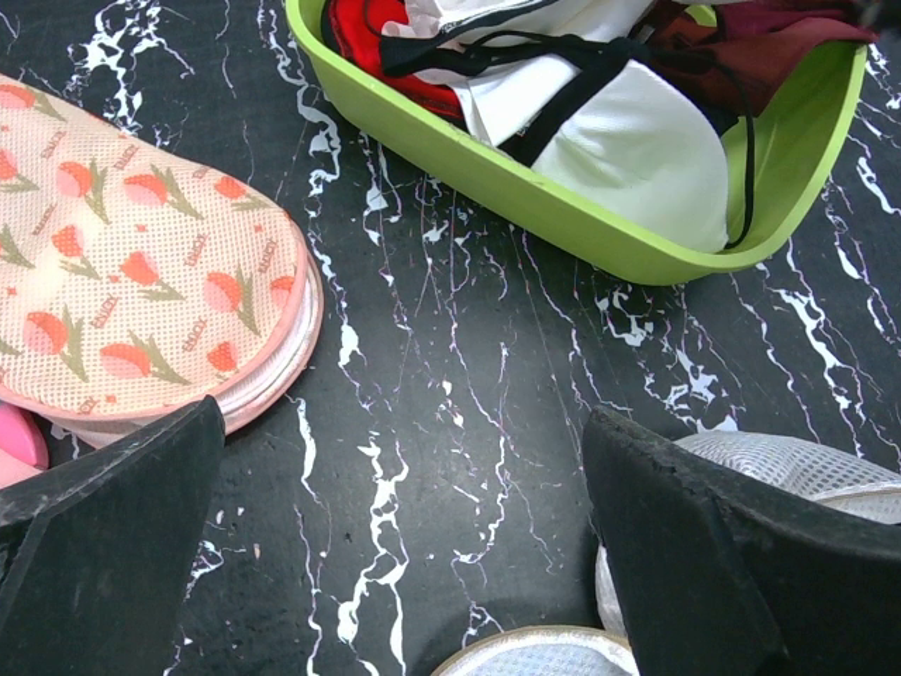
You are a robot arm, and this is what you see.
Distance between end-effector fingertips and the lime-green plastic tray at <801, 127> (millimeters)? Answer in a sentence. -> The lime-green plastic tray at <801, 127> is located 424 mm from the end effector's fingertips.
